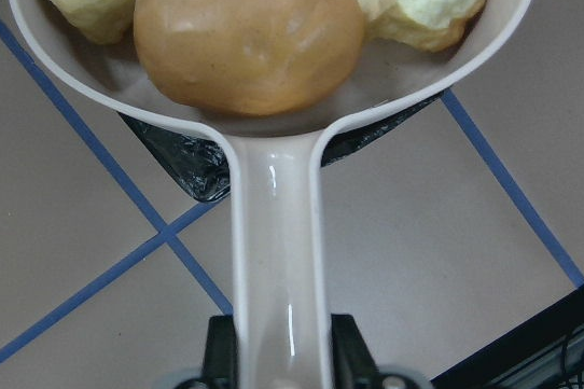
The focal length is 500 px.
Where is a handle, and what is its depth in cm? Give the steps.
Position in the image: (280, 308)
Edge pixels: (234, 281), (323, 278)
Apparent size = √((323 - 234)² + (281 - 278)²) = 89 px
Actual size ≈ 2.6 cm
Depth = focal length · actual size / apparent size = 500 · 2.6 / 89 = 14.6 cm
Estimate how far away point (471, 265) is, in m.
0.430
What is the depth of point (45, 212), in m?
0.437
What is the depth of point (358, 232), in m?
0.429
